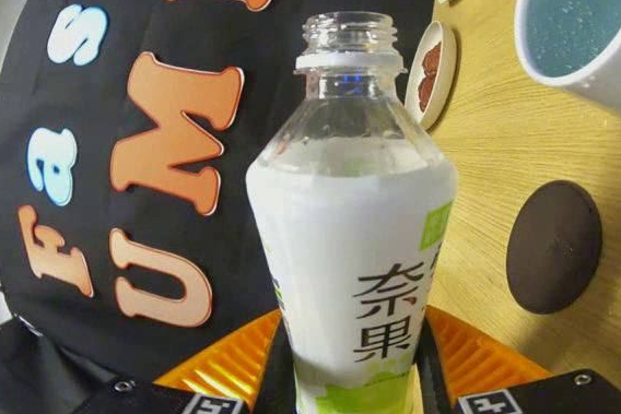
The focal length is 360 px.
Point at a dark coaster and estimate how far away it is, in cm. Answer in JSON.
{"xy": [553, 245], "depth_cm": 22.0}
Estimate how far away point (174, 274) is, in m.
0.72
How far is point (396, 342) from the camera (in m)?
0.10
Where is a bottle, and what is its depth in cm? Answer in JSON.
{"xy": [353, 232], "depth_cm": 8.3}
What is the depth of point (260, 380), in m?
0.09
